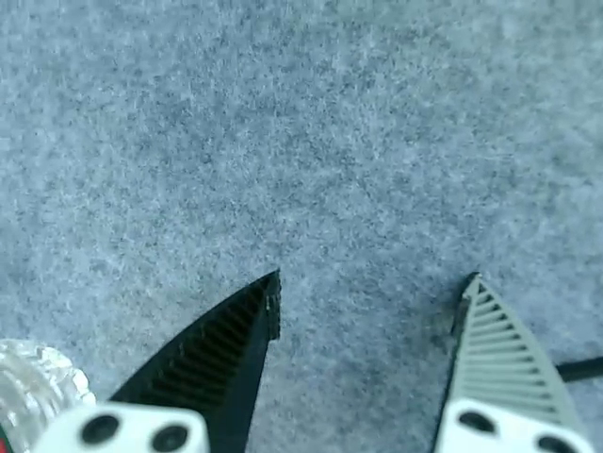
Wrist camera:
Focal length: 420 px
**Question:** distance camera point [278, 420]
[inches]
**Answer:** 5.8 inches

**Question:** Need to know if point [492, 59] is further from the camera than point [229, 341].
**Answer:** yes

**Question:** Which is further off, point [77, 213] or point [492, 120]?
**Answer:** point [77, 213]

